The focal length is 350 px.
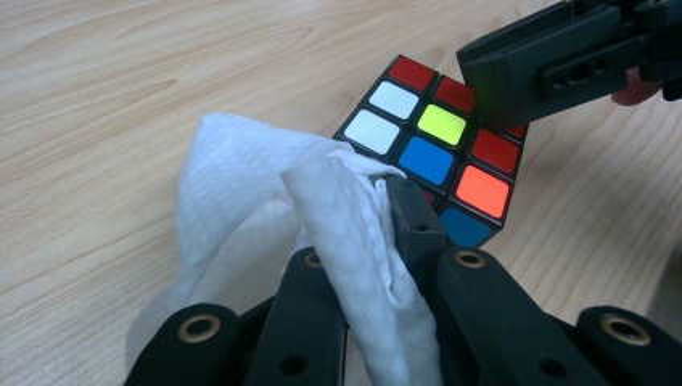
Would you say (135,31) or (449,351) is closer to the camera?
(449,351)

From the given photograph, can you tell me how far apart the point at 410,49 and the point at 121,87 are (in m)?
0.177

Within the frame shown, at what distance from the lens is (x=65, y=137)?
0.503 feet

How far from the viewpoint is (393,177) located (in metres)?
0.092

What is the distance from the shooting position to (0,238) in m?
0.126

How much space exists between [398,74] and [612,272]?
0.145m

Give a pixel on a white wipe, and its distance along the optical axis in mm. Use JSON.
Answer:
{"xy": [266, 193], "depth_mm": 96}

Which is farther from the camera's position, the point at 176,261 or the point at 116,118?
the point at 116,118

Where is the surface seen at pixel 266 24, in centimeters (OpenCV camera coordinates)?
(-4.8, -10.9, 22.5)

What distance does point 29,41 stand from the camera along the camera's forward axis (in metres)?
0.181

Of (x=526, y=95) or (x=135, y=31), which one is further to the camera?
(x=135, y=31)

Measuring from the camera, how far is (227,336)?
0.188 ft

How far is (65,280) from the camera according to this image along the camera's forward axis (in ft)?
0.400

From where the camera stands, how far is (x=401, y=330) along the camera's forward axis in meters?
0.071

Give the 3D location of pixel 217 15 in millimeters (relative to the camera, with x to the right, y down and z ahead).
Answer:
(-78, -114, 221)

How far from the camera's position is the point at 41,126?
0.506 feet

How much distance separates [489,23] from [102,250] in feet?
0.993
